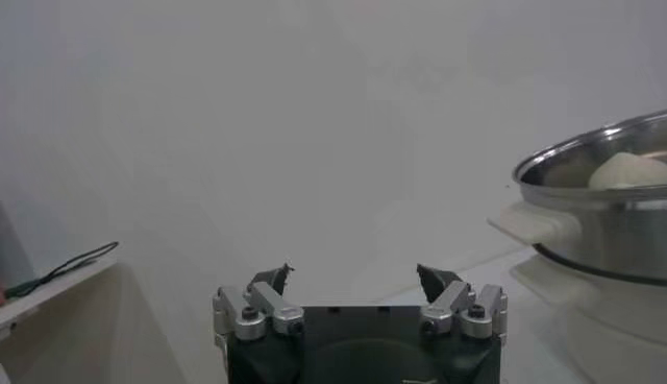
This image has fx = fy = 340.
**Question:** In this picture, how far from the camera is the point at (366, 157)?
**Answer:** The point at (366, 157) sits about 65.6cm away.

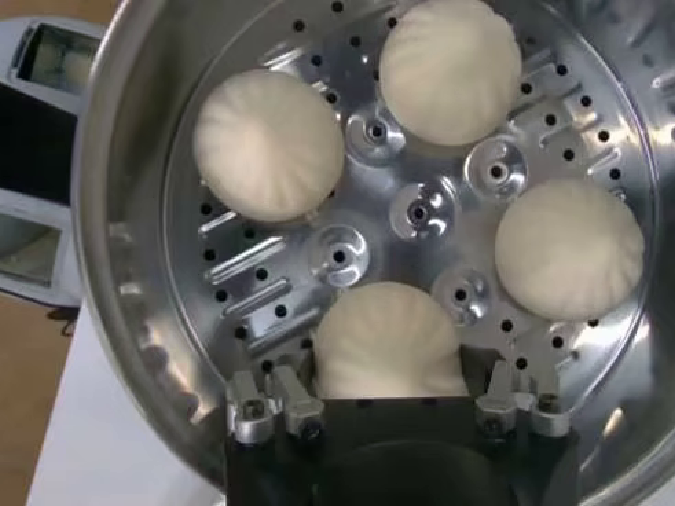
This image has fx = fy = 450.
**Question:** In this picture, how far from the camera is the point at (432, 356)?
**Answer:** The point at (432, 356) sits about 22.5cm away.

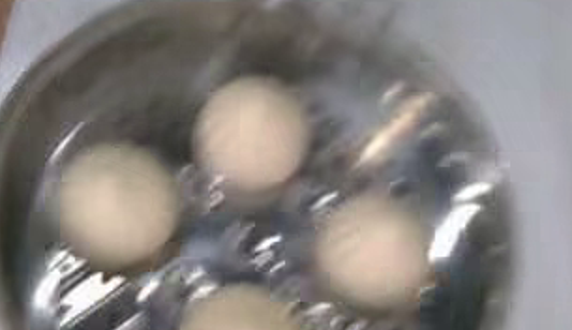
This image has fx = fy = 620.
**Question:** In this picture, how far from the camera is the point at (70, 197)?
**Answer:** The point at (70, 197) sits about 35.4cm away.

